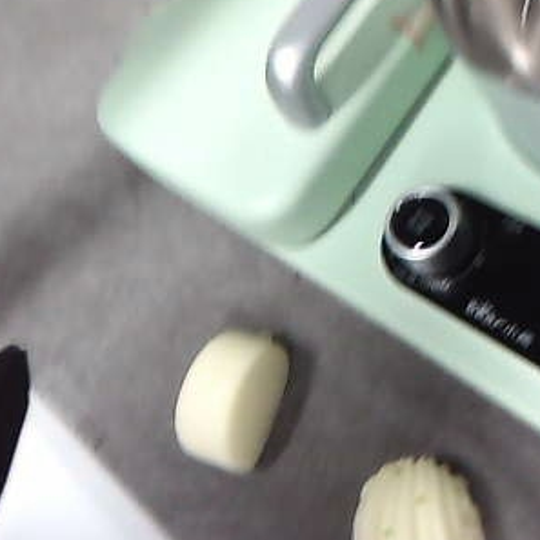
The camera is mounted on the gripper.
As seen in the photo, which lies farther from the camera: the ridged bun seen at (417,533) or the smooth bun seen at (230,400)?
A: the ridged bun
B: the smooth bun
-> B: the smooth bun
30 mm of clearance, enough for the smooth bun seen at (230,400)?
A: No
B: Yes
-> A: No
